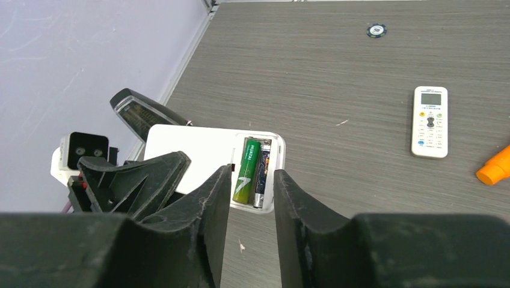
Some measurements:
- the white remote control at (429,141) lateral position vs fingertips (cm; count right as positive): +27.9
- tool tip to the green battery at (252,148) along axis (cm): 2.7
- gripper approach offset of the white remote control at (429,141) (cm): 18.5
